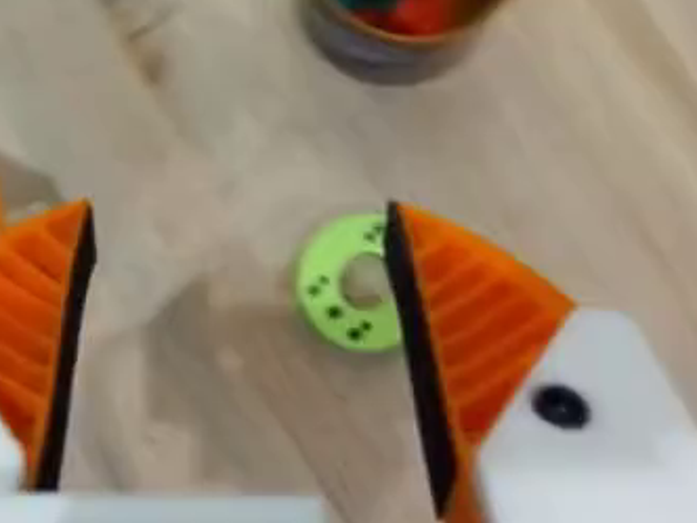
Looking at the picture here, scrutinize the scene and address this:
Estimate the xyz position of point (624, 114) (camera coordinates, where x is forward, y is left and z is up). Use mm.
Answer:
(556, -188, 102)

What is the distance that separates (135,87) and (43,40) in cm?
7.0

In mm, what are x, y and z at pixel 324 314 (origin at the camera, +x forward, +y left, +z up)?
(493, 16, -33)

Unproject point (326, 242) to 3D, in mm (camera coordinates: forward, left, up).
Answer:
(496, 15, 12)

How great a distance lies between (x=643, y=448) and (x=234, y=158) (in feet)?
1.347

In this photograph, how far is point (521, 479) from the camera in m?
0.121

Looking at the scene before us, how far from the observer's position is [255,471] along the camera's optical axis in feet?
1.649

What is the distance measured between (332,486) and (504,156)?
24.8 centimetres

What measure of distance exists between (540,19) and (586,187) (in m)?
0.121

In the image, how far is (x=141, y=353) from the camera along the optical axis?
19.37 inches

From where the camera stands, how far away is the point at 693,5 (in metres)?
0.567

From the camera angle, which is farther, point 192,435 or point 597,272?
point 597,272

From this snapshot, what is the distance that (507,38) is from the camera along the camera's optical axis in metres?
0.543

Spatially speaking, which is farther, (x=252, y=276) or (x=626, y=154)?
(x=626, y=154)

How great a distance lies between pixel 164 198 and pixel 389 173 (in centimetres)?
15.2

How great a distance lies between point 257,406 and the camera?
504 mm

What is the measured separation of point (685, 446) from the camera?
12.7 centimetres

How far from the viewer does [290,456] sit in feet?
1.664

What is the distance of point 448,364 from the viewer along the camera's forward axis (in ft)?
0.472

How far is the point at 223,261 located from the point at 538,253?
21.2 centimetres
